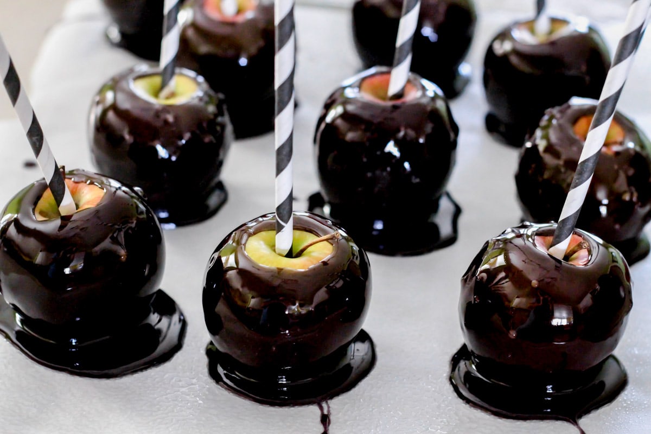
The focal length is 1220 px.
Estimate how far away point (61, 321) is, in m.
0.52
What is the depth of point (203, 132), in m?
0.60
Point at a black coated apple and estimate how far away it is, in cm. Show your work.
Pixel: (542, 325)
Opposite edges: (515, 416), (575, 231)
Apparent size = sqrt((575 - 515)**2 + (416 - 231)**2) = 194 px
Physical size ~ 8.0 cm
Distance from the camera = focal length * physical size / apparent size = 1220 * 8.0 / 194 = 50.3 cm
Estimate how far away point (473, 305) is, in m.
0.51
